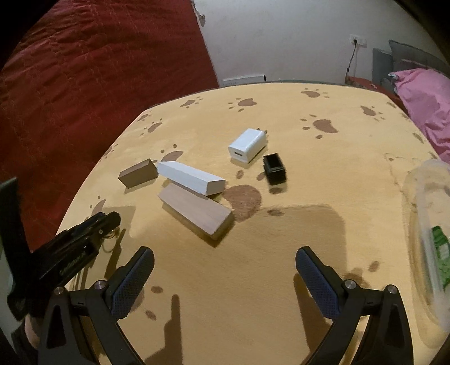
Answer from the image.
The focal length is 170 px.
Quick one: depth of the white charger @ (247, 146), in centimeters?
19.5 cm

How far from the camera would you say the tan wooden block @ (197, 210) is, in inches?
6.5 in

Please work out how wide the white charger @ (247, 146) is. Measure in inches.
1.3 in

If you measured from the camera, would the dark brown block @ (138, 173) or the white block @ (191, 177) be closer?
the white block

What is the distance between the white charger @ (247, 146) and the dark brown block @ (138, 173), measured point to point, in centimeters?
15.6 cm

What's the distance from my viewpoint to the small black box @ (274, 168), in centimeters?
16.1 cm

